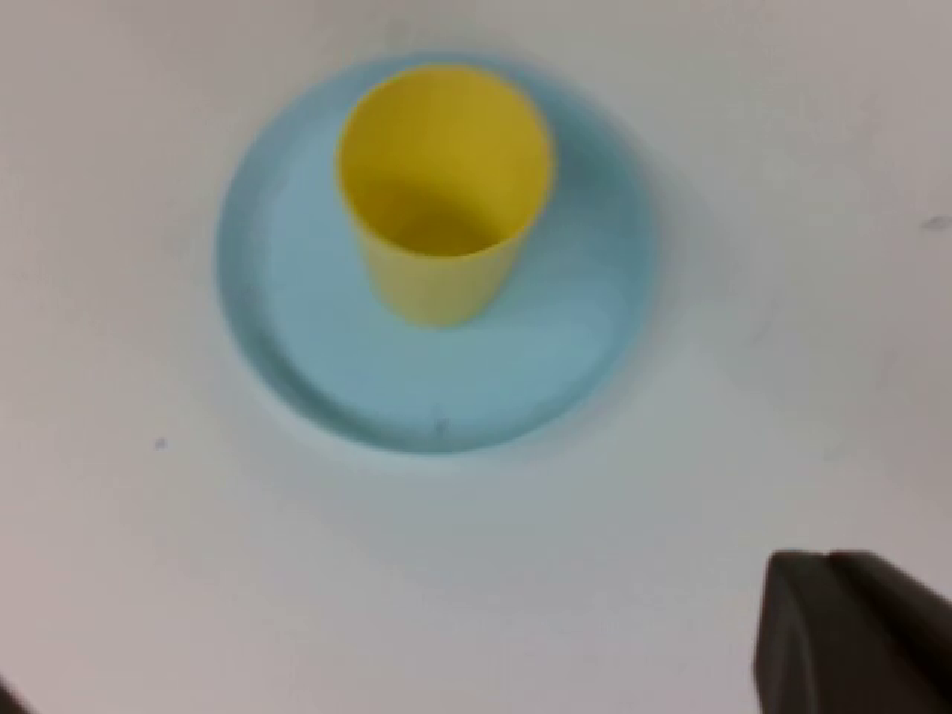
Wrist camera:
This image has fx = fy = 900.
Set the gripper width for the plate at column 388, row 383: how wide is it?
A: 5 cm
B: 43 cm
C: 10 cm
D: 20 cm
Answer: D
